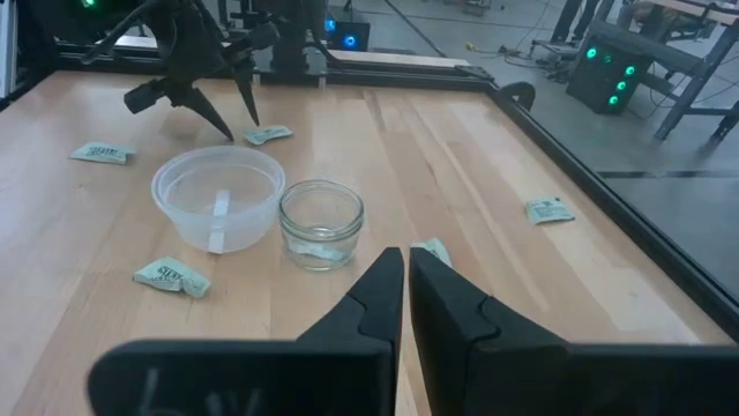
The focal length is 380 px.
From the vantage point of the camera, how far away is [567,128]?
2.748 metres

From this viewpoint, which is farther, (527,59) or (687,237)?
(527,59)

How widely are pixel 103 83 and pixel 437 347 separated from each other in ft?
2.125

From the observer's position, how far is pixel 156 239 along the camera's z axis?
323mm

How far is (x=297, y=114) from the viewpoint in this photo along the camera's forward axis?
541mm

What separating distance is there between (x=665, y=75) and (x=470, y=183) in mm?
3638

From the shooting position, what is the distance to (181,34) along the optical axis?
1.202ft

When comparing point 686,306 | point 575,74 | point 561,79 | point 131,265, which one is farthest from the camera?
point 561,79

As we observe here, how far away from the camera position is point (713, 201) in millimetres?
2178

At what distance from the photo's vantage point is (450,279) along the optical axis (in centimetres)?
8.2

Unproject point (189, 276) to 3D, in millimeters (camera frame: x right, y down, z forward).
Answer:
(-138, 54, 291)

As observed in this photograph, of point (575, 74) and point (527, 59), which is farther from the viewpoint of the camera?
point (527, 59)

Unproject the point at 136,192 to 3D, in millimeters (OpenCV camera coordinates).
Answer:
(-228, -15, 368)

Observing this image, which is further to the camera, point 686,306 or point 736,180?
point 736,180

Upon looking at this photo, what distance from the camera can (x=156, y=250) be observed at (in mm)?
314

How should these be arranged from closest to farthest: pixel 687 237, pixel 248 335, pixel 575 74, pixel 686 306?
pixel 248 335
pixel 686 306
pixel 687 237
pixel 575 74

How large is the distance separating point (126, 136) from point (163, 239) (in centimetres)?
19.7

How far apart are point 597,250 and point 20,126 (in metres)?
0.659

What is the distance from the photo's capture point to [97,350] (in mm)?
241

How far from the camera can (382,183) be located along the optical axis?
43.5cm

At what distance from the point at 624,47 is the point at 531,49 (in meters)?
1.013

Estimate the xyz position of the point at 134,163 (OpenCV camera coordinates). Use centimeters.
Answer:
(-25.3, -4.8, 40.5)

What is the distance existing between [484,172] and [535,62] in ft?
12.543
